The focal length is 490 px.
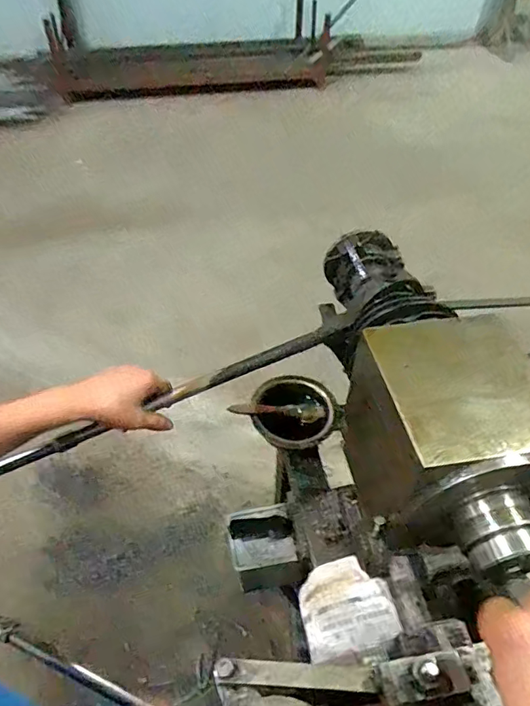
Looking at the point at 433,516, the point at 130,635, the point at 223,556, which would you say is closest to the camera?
the point at 433,516

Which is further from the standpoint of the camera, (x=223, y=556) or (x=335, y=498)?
(x=223, y=556)

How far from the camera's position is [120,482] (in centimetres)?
152.2

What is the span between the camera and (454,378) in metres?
0.479

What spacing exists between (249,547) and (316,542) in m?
0.103

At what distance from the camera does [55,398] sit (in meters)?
0.498

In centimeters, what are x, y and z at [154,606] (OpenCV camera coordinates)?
(-29.5, 67.8, 128.3)

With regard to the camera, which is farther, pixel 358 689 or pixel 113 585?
pixel 113 585

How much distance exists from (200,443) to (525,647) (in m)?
1.384

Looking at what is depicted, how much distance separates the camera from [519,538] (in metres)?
0.407

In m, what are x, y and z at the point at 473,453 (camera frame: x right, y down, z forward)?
(0.177, 0.086, 0.413)

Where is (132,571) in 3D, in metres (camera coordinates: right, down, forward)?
(-0.373, 0.614, 1.350)

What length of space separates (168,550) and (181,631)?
217 mm

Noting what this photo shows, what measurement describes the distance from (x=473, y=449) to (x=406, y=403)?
71mm

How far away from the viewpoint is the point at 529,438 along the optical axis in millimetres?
426

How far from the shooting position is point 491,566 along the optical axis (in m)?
0.413

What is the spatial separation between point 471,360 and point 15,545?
4.522 ft

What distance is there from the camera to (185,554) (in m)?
1.378

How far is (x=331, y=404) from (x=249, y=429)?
0.912 meters

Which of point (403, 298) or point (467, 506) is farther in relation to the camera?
point (403, 298)

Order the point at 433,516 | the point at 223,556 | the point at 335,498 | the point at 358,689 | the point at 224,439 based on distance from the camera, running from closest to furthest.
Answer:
1. the point at 358,689
2. the point at 433,516
3. the point at 335,498
4. the point at 223,556
5. the point at 224,439

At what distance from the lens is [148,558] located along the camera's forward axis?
137.2 cm

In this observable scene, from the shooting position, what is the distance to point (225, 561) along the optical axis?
1.359m
